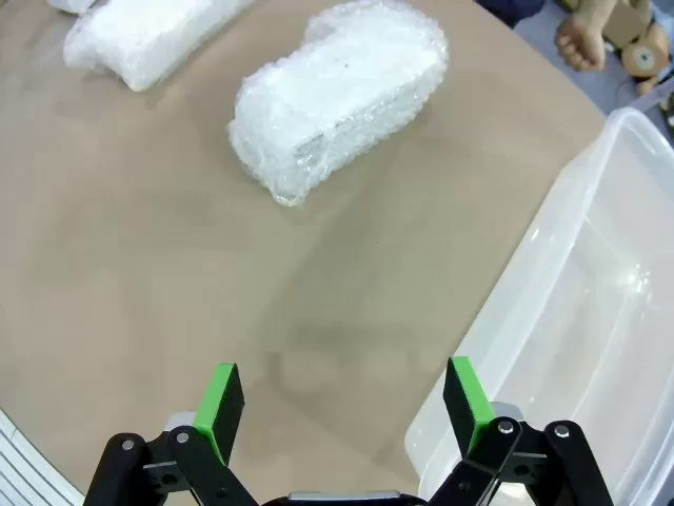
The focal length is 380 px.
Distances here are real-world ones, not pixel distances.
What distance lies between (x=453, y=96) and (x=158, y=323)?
29.9 cm

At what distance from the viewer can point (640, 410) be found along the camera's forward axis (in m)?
0.246

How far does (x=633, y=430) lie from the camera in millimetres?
239

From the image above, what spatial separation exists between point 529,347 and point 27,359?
403 millimetres

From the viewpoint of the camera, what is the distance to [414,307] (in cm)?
27.3

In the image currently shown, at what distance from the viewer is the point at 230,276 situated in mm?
257

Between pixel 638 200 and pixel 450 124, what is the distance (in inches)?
7.54

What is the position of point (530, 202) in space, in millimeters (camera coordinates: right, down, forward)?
(167, -50, 301)

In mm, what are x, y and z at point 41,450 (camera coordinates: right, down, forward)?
(-236, 151, 213)

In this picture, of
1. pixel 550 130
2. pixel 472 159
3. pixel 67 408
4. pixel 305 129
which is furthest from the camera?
pixel 550 130

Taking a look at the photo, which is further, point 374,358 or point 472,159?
point 472,159

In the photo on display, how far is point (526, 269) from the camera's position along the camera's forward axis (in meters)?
0.247

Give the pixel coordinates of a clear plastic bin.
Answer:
[569, 315]

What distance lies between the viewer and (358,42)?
21.0 cm

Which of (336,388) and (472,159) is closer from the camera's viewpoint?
(336,388)

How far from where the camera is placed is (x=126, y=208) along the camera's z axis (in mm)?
252

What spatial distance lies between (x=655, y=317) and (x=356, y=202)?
0.323 metres

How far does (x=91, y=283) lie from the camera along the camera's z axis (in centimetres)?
24.0
